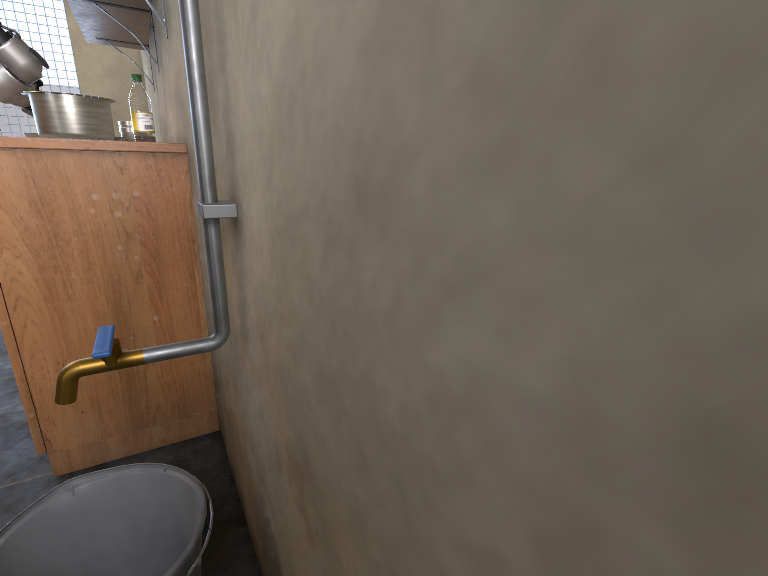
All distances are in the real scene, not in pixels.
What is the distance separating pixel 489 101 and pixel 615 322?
0.08 m

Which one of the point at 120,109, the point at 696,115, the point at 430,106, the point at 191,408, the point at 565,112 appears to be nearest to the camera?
the point at 696,115

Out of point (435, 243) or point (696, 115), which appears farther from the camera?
point (435, 243)

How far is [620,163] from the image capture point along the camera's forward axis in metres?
0.10

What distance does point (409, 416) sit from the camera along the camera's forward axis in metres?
0.20

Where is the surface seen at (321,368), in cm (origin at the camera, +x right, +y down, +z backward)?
(-4.8, 6.2, -31.0)

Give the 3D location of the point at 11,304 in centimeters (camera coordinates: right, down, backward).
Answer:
(-80.3, 3.6, -86.4)

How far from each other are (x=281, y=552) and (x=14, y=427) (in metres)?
1.12

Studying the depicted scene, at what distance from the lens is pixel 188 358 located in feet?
3.55

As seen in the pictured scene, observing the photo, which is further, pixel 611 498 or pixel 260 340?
pixel 260 340

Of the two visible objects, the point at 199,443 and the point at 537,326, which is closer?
the point at 537,326

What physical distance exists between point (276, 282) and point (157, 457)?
96.4 centimetres

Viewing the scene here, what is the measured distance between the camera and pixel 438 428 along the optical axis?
17.7 cm

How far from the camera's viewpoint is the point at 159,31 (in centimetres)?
122.4

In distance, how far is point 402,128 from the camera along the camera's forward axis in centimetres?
17.3

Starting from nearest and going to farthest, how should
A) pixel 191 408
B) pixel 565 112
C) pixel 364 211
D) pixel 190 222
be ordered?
pixel 565 112 → pixel 364 211 → pixel 190 222 → pixel 191 408

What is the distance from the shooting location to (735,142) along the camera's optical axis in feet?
0.25

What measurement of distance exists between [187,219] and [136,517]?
641 millimetres

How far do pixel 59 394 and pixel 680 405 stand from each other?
0.62 m

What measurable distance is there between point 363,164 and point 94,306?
1.00 metres

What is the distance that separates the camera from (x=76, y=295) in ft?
3.01

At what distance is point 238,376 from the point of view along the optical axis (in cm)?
71.2

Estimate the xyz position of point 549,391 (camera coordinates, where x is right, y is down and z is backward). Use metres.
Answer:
(0.051, 0.032, -0.122)
